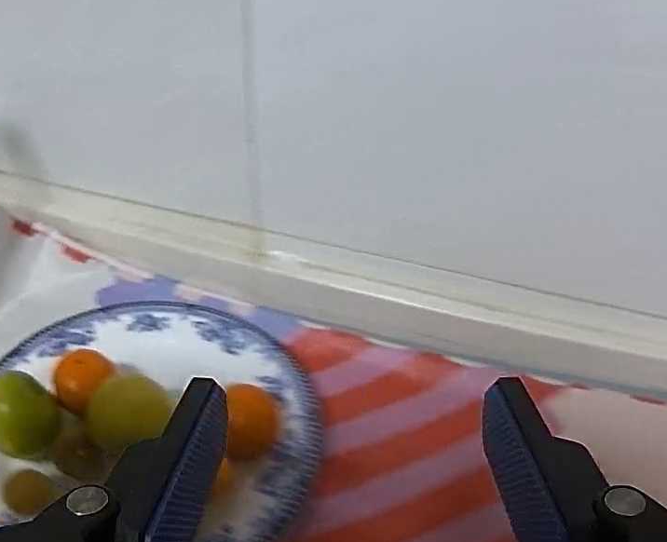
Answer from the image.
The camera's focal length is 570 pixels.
<question>Tell me the distance from the viewpoint to point (336, 363). (in inches)</question>
<answer>14.0 inches</answer>
<question>How much distance separates the camera from point (558, 522)? (in inches)</question>
<answer>2.9 inches</answer>
<question>I'd like the distance from the camera to point (551, 539). (in inches)</question>
<answer>3.0 inches</answer>
<question>I'd like to know which is nearer the camera: point (610, 157) or point (163, 146).</question>
<answer>point (610, 157)</answer>
